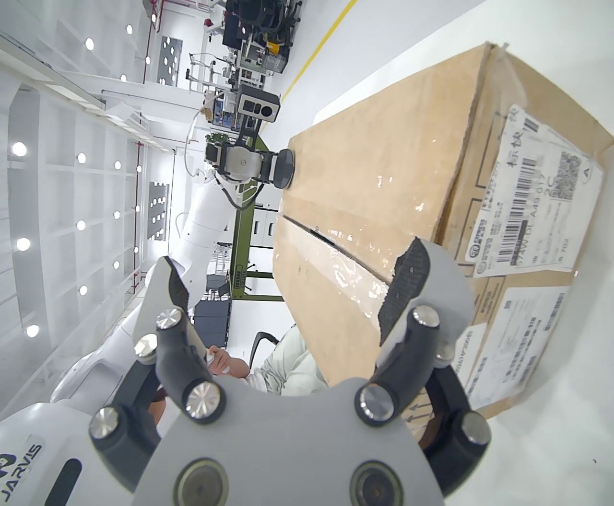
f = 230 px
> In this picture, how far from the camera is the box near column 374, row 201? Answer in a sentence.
In this image, the depth of the box near column 374, row 201 is roughly 15.1 cm.
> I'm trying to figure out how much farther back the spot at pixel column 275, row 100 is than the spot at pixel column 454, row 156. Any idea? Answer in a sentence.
The extra depth of the spot at pixel column 275, row 100 over the spot at pixel column 454, row 156 is 25.4 cm.
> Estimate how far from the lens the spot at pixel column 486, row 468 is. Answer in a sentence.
The distance from the camera to the spot at pixel column 486, row 468 is 20.2 cm.
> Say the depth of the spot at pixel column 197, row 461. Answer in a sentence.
The picture puts the spot at pixel column 197, row 461 at a depth of 4.4 cm.
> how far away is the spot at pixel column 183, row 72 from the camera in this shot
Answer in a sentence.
The camera sees the spot at pixel column 183, row 72 at a depth of 526.3 cm.
